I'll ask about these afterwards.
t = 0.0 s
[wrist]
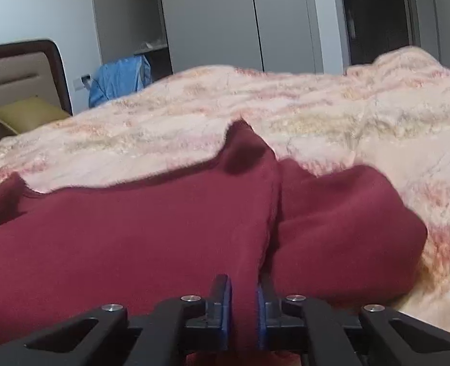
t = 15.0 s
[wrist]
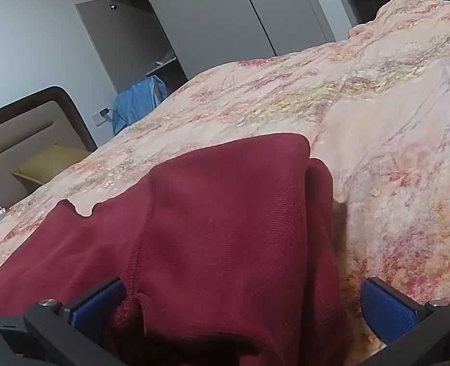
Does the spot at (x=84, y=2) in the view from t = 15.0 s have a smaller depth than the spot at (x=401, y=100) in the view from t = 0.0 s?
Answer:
No
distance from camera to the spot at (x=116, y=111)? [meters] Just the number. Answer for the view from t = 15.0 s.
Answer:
2.93
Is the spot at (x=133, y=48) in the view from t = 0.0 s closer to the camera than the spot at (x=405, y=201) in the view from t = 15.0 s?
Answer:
No
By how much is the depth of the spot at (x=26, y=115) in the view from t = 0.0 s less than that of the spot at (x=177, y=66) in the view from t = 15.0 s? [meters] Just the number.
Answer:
1.57
